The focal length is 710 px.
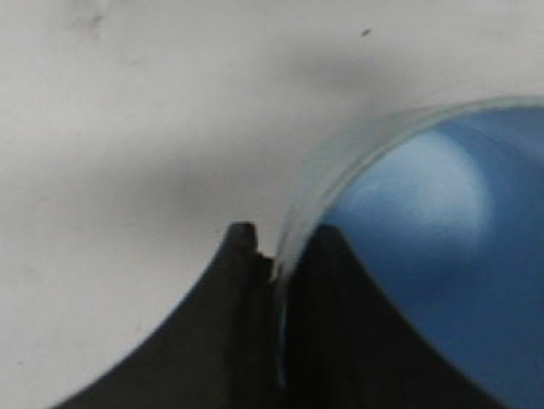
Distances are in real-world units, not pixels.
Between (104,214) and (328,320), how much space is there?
15.5 cm

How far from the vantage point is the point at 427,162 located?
191 mm

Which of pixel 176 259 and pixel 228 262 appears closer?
pixel 228 262

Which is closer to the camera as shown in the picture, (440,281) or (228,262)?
(228,262)

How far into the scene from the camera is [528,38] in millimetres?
226

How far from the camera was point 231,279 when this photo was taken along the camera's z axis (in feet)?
0.342

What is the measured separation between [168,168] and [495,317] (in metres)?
0.111

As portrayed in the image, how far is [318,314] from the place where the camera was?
0.097 m

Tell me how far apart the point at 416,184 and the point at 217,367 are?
124 mm

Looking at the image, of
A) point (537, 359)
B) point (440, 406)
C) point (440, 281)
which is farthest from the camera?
point (440, 281)

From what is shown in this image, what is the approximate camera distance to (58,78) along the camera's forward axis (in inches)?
8.83

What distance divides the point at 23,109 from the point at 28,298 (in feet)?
0.203

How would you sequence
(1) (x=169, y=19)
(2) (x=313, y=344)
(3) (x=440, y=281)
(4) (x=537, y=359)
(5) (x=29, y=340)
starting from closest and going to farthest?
(2) (x=313, y=344), (4) (x=537, y=359), (3) (x=440, y=281), (1) (x=169, y=19), (5) (x=29, y=340)

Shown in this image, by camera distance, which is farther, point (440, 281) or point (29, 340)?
point (29, 340)

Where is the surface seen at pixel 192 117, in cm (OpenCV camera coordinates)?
(-2.6, -2.8, 22.9)

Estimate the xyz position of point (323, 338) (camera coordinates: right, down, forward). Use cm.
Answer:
(0.7, 1.7, 9.1)

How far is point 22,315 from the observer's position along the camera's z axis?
241 millimetres

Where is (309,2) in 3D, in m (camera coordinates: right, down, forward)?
(0.012, -0.065, 0.221)

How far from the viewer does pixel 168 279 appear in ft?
0.788

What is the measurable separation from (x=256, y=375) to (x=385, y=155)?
119 mm

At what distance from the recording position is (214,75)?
0.741 feet

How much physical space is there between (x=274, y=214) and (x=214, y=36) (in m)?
0.062

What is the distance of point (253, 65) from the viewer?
225 millimetres
